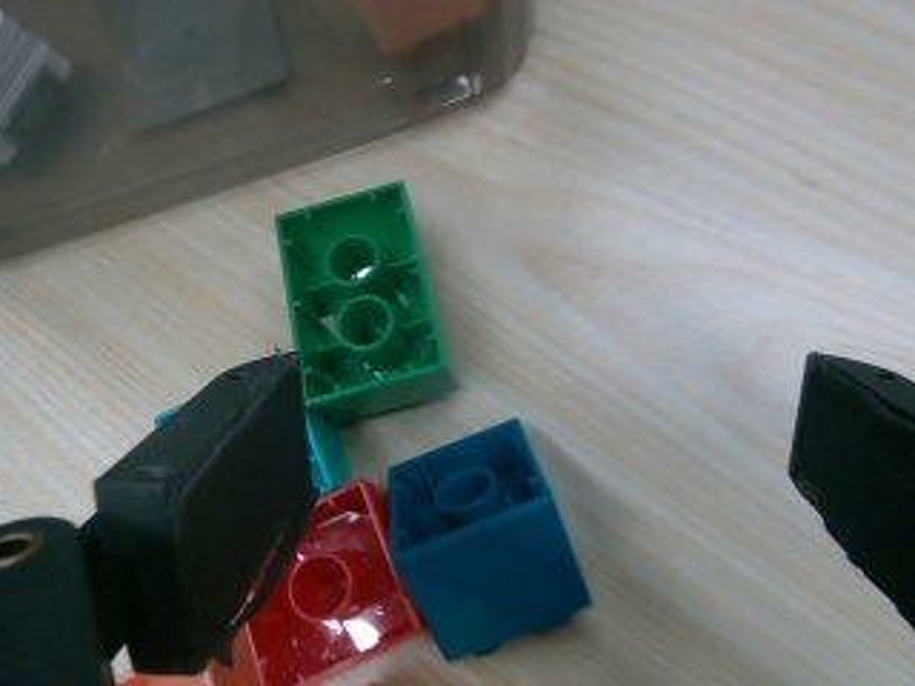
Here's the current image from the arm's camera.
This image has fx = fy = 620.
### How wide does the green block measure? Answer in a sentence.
It measures about 3.2 cm.

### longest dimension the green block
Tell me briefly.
Maybe 5.1 cm.

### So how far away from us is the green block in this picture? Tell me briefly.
Maybe 13.9 cm.

